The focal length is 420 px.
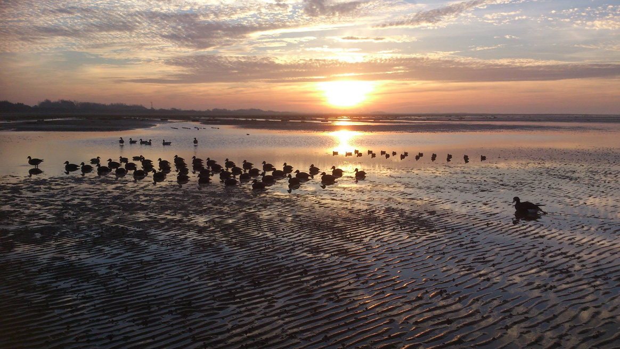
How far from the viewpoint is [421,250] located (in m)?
12.5

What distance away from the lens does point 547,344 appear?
24.5 feet

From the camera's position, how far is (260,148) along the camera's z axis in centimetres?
4294

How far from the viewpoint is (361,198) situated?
64.6ft

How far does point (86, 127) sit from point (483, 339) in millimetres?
82049

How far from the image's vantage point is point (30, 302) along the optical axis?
8.87m

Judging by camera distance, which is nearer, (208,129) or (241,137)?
(241,137)

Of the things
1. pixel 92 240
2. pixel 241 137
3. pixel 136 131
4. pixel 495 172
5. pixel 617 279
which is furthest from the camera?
pixel 136 131

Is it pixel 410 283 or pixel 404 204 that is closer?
pixel 410 283

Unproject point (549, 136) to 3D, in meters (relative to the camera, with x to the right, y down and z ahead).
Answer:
(35.34, -5.65, 62.44)

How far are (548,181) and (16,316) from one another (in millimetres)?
24893

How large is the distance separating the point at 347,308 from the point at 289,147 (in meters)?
35.8

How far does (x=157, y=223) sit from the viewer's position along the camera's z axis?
49.8 ft

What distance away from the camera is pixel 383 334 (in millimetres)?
7797

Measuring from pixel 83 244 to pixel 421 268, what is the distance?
9815mm

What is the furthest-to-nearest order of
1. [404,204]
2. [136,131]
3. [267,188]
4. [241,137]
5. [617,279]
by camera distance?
[136,131]
[241,137]
[267,188]
[404,204]
[617,279]

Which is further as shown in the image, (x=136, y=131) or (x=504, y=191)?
(x=136, y=131)

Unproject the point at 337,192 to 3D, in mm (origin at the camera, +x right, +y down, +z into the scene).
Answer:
(1409, 886, 21359)

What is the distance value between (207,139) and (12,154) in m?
22.4

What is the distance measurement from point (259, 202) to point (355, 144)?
106 ft

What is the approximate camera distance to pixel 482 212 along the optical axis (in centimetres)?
1700

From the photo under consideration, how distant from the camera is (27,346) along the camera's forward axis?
7.30 meters

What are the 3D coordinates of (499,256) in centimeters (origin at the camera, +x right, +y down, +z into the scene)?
(537, 231, 1202)
